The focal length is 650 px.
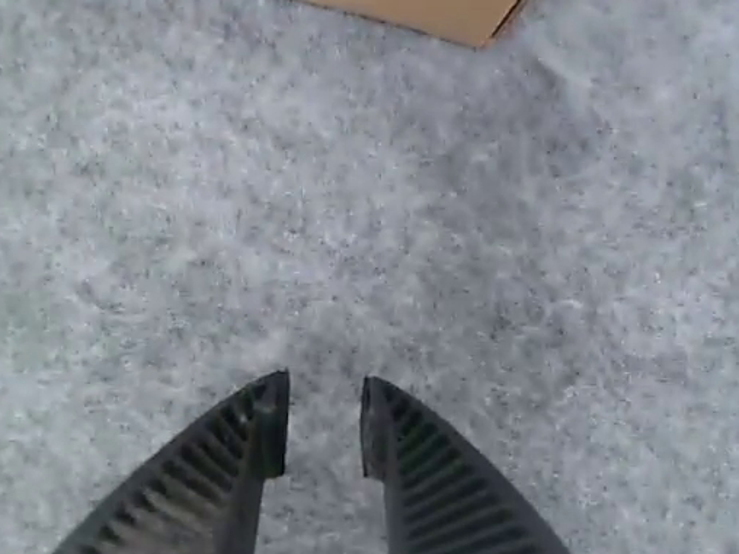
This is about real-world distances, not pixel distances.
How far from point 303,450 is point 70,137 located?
8.6 centimetres

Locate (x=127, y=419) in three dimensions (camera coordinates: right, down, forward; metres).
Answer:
(-0.051, 0.030, 0.137)

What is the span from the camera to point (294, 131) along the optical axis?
0.157 m

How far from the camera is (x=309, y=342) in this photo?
0.148 metres

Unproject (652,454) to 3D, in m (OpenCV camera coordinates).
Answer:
(0.069, 0.043, 0.160)

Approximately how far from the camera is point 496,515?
9.6 centimetres

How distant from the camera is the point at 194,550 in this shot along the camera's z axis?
84mm

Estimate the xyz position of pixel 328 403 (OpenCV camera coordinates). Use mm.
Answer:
(-9, 28, 146)

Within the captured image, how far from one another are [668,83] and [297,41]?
0.334 ft

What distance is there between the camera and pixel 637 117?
178 mm

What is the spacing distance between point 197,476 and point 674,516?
11.9cm

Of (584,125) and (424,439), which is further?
(584,125)

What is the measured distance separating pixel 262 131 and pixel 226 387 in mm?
60

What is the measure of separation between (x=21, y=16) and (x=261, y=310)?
3.35 inches

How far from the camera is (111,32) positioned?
0.152m

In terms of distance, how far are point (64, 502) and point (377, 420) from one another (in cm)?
6.6

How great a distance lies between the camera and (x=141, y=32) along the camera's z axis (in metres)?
0.154

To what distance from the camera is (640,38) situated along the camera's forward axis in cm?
18.4

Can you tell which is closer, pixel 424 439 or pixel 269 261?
pixel 424 439

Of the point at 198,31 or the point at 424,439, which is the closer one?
the point at 424,439

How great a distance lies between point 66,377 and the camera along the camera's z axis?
136mm
